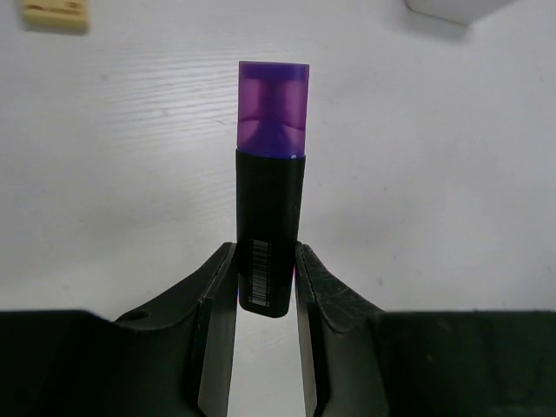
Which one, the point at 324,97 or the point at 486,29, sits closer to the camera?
the point at 324,97

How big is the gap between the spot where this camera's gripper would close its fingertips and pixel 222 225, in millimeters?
106

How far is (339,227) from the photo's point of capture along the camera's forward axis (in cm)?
28.9

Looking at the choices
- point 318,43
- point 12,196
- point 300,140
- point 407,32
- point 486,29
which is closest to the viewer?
point 300,140

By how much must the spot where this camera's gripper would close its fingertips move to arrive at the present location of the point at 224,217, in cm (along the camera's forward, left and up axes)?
(9.9, 3.5, 1.3)

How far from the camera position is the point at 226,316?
105 millimetres

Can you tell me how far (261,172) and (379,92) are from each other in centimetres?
22.3

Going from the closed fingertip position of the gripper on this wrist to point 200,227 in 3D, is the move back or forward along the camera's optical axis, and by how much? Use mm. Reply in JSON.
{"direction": "forward", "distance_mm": 92}

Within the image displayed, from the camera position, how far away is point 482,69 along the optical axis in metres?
0.359

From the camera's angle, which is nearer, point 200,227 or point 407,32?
point 200,227

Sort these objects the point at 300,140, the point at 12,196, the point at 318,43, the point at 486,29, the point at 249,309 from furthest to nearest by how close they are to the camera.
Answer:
the point at 486,29 > the point at 318,43 > the point at 12,196 > the point at 249,309 > the point at 300,140

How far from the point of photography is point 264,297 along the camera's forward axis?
0.143 m

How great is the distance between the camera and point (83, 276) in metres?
0.213

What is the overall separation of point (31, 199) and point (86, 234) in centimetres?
3.6

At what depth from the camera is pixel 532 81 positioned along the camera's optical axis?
15.48 inches

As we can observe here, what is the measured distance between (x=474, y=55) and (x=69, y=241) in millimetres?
409

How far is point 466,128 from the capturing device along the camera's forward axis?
0.350 metres

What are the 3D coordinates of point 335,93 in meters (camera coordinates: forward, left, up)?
(0.286, -0.047, 0.101)

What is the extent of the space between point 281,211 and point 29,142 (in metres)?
0.171

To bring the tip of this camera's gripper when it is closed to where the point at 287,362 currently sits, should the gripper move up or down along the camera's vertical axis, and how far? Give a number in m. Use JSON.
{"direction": "down", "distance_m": 0.103}

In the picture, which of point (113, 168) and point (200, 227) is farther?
point (200, 227)

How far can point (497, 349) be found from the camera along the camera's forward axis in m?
0.032

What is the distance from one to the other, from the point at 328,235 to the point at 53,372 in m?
0.259

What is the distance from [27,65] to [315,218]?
0.710ft

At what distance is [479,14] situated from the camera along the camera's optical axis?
0.326 meters

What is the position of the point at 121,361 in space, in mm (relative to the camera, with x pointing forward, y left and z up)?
(45, 21, -20)

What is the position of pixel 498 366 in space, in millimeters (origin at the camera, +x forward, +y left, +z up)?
(31, -20, -14)
